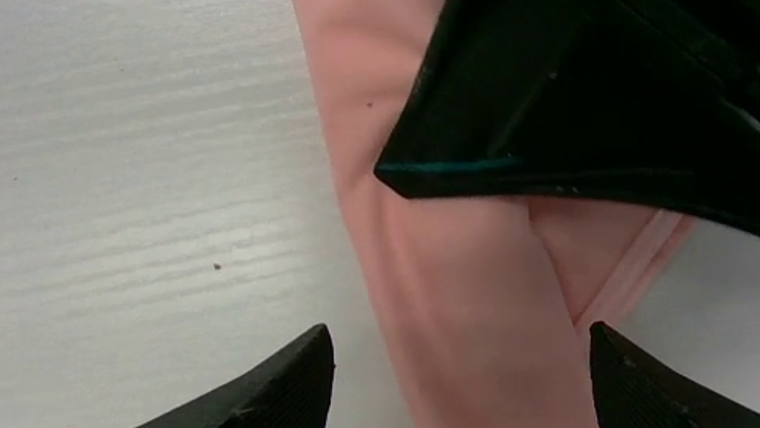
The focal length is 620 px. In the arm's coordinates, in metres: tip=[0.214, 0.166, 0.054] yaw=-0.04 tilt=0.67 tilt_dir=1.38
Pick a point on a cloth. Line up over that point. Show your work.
Cloth: pixel (491, 287)
Going straight down, the gripper lands at: (446, 303)
Offset right in the picture ~ 0.013 m
Offset up in the picture ~ 0.005 m
Picture right, in the arm's axes = (cos(yaw), sin(yaw)) = (cos(-0.04), sin(-0.04)) = (0.999, -0.040)
Picture up, in the arm's axes = (-sin(yaw), cos(yaw)) = (0.040, 0.999)
Move = offset right * picture right + offset up * picture up = 0.013 * (0.999, -0.040) + 0.005 * (0.040, 0.999) = (0.013, 0.004) m
Target = tip + move = (0.214, 0.166) + (0.013, 0.004) = (0.227, 0.170) m
Length of the move = sqrt(0.013**2 + 0.004**2) = 0.014 m
Lined up to begin with (within 0.02 m)? 0.014 < 0.02, so yes
